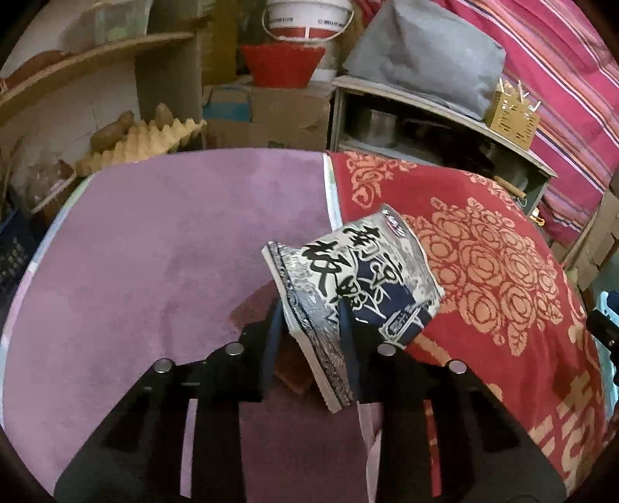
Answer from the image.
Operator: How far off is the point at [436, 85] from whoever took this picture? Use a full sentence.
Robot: The camera is separated from the point at [436, 85] by 50.6 cm.
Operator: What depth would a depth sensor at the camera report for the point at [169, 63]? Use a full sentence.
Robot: The range from the camera to the point at [169, 63] is 41.0 cm.
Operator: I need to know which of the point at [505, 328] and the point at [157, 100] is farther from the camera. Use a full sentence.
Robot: Measured from the camera, the farther of the point at [505, 328] and the point at [157, 100] is the point at [157, 100].
